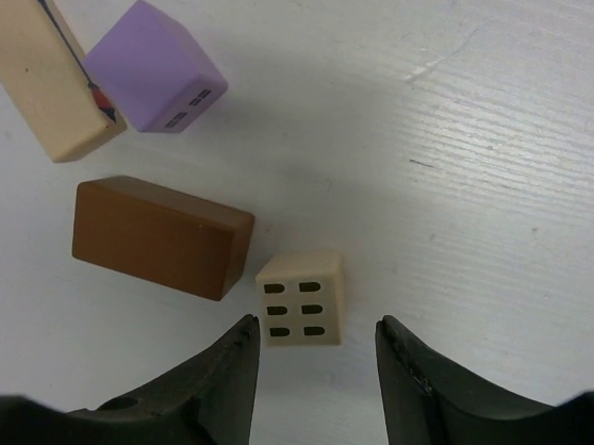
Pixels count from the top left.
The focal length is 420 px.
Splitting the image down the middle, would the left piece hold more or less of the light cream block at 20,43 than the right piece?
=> More
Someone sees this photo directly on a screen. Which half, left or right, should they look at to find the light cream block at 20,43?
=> Left
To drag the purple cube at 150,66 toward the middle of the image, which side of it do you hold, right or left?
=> Right
